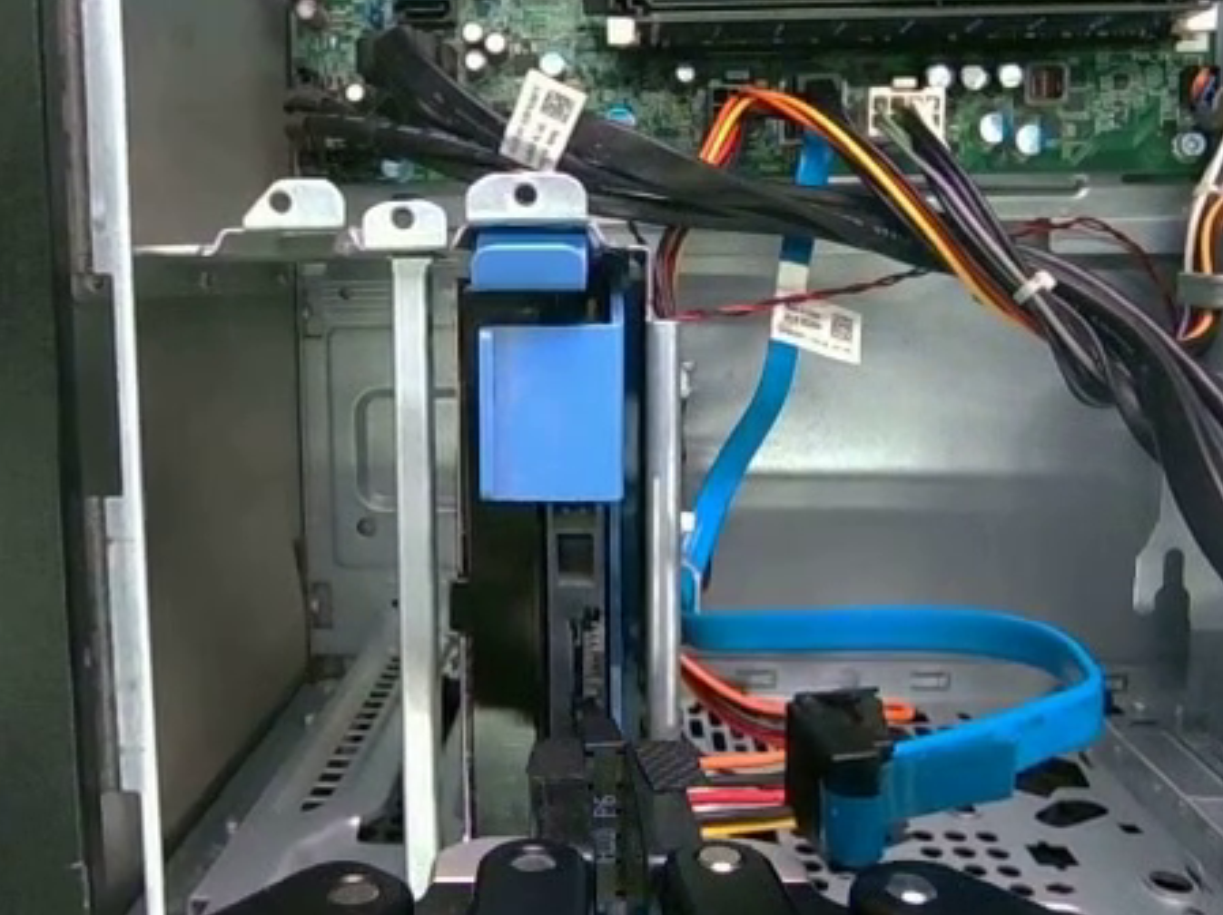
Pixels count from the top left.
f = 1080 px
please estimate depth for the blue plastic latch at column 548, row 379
159 mm
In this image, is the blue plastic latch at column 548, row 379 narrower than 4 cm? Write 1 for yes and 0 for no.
1
